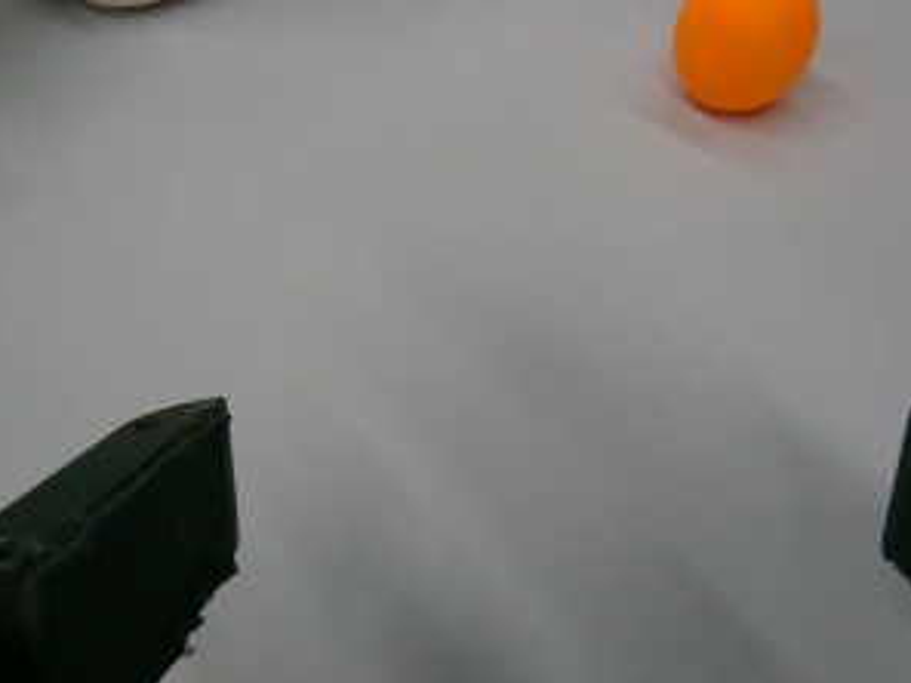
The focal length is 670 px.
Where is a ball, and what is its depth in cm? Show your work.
Location: (749, 50)
Endpoints: (672, 56), (810, 56)
Span in pixels = 810 - 672 = 138 px
Physical span ≈ 3.7 cm
Depth = focal length × physical span / span in pixels = 670 × 3.7 / 138 = 18.0 cm
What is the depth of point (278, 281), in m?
0.176
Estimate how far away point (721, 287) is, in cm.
16.3
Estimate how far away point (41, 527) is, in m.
0.050
